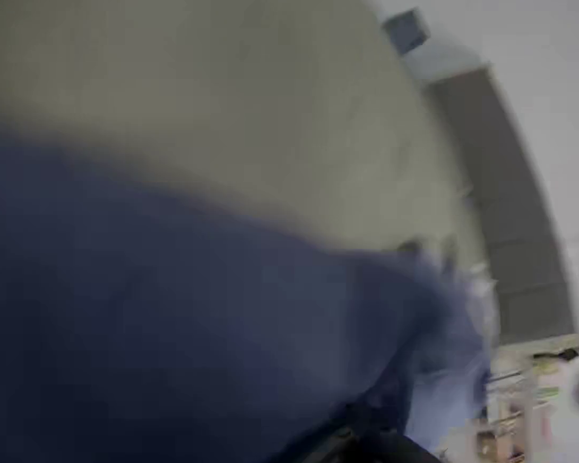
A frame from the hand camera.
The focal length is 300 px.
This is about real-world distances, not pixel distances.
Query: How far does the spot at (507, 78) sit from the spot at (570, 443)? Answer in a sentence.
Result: The spot at (570, 443) and the spot at (507, 78) sit about 455.1 cm from each other.
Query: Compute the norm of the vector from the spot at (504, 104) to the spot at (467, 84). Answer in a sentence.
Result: A straight line from the spot at (504, 104) to the spot at (467, 84) would be 19.6 cm long.
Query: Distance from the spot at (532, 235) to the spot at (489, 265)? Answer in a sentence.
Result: The spot at (532, 235) lies at a distance from the spot at (489, 265) of about 18.1 cm.
